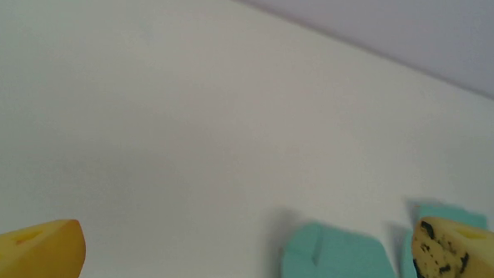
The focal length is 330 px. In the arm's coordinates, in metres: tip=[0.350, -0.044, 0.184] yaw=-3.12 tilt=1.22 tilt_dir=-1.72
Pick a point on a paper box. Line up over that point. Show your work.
Paper box: at (342, 272)
Spot straight below the gripper: below the image
Offset right in the image ≈ 0.172 m
Offset up in the image ≈ 0.054 m
Image right, in the arm's axes = (cos(yaw), sin(yaw)) = (cos(-3.12), sin(-3.12)) = (-1.000, -0.022)
Image up, in the arm's axes = (-sin(yaw), cos(yaw)) = (0.022, -1.000)
Move = offset right * image right + offset up * image up = 0.172 * (-1.000, -0.022) + 0.054 * (0.022, -1.000) = (-0.171, -0.058) m
Target = tip + move = (0.350, -0.044) + (-0.171, -0.058) = (0.179, -0.102) m
Length of the move = sqrt((-0.171)^2 + (-0.058)^2) = 0.181 m
Lined up before moving (within 0.02 m)? 0.181 >= 0.02, so no
